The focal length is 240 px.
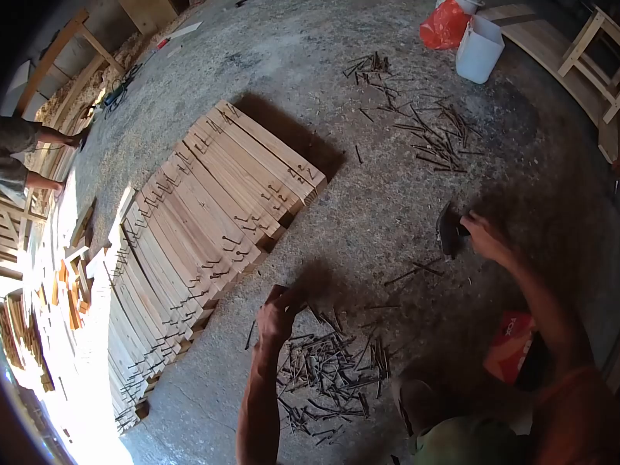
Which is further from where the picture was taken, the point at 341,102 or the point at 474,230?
the point at 341,102

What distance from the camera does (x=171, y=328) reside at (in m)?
0.511

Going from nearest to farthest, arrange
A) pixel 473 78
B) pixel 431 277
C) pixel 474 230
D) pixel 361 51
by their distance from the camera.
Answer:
pixel 474 230 < pixel 431 277 < pixel 473 78 < pixel 361 51

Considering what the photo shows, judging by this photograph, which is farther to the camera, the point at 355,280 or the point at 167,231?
the point at 167,231

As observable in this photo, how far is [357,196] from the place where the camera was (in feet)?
1.737

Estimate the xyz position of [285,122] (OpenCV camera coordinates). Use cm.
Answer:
(-7.4, -29.9, 60.3)

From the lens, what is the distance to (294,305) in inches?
19.38

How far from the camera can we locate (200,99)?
72.1cm

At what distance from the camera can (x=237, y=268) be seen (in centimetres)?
50.0

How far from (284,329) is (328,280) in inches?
5.73

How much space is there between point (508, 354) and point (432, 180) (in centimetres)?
44.4

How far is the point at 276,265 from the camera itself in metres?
0.541

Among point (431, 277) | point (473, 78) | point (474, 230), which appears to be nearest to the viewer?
point (474, 230)

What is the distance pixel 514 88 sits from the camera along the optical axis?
1.660 ft

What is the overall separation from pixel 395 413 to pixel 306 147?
698 mm

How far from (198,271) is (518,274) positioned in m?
0.671

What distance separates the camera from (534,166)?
0.452m

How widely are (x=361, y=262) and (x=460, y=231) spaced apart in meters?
0.239

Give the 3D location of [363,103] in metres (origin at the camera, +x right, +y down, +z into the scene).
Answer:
(0.137, -0.358, 0.575)

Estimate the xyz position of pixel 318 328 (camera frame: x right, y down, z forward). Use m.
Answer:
(0.014, 0.212, 0.497)

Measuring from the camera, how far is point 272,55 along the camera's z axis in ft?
2.292

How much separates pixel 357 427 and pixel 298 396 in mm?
172

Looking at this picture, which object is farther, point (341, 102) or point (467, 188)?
point (341, 102)
